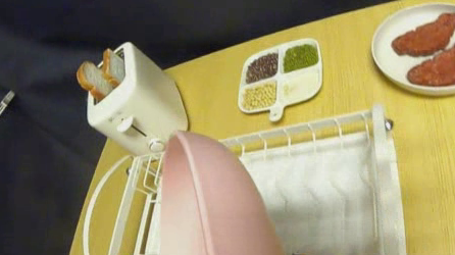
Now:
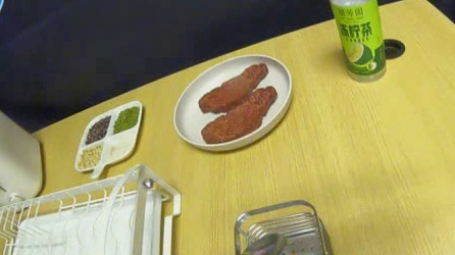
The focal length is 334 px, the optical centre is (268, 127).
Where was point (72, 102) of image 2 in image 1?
[215, 40]
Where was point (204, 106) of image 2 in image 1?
[400, 49]
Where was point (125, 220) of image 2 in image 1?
[332, 167]
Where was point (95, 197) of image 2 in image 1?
[280, 141]
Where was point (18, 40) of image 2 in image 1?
out of view
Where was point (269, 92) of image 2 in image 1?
out of view
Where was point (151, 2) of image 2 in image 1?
out of view
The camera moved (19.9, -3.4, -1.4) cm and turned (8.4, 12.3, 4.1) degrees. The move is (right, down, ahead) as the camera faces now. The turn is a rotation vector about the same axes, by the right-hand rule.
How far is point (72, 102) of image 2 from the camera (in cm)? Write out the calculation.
Match in image 1: (215, 40)
Lens distortion: too large to triangulate
Depth ≈ 74.6 cm
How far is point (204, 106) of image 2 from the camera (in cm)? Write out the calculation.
Match in image 1: (400, 49)
Lens distortion: too large to triangulate
Depth ≈ 54.3 cm
